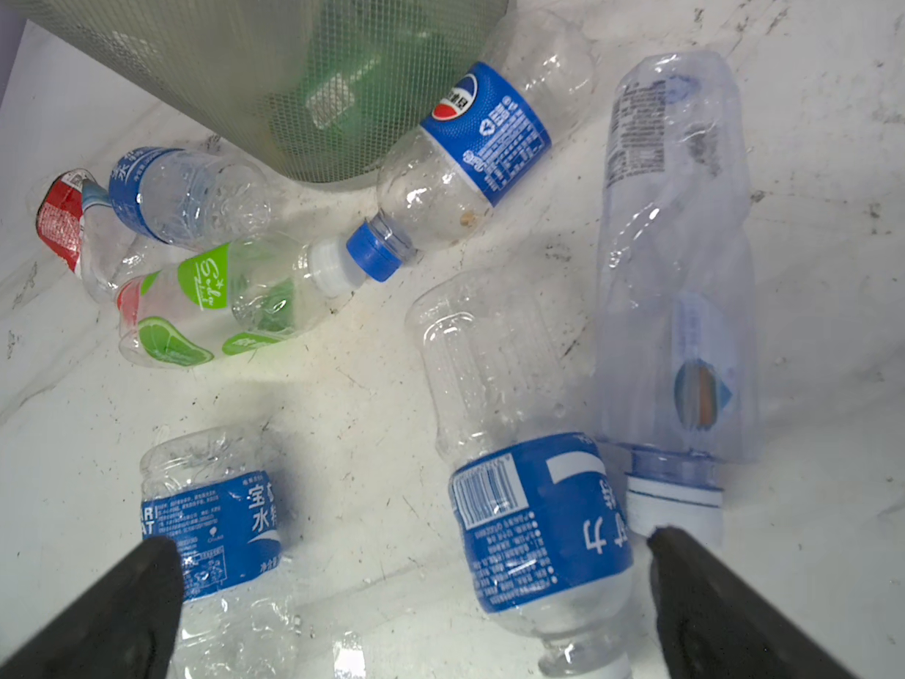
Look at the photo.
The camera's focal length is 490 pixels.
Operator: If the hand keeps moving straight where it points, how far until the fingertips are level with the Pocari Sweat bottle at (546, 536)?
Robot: ~0.053 meters
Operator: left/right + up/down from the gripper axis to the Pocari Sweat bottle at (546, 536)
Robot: 0.049 meters right and 0.066 meters down
